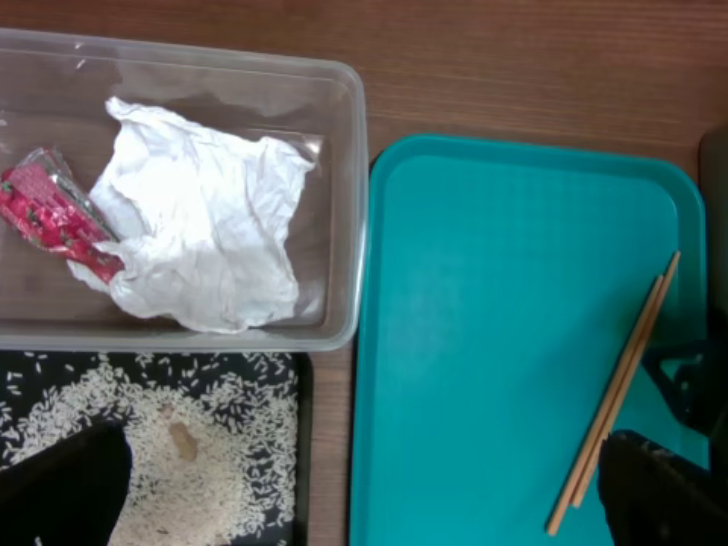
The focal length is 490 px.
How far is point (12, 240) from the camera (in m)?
0.369
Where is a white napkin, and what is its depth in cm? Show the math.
Location: (194, 194)
Endpoints: (92, 198), (282, 243)
Apparent size = sqrt((282 - 92)^2 + (243 - 198)^2) = 195 px
Physical size: about 14.6 cm
Depth = focal length * physical size / apparent size = 490 * 14.6 / 195 = 36.7 cm
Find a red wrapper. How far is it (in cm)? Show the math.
Location: (37, 197)
Endpoints: (28, 241), (88, 200)
Apparent size = sqrt((88 - 28)^2 + (241 - 200)^2) = 73 px
Physical size: about 4.9 cm
Depth = focal length * physical size / apparent size = 490 * 4.9 / 73 = 32.9 cm
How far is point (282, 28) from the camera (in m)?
0.418
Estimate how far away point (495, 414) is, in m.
0.408
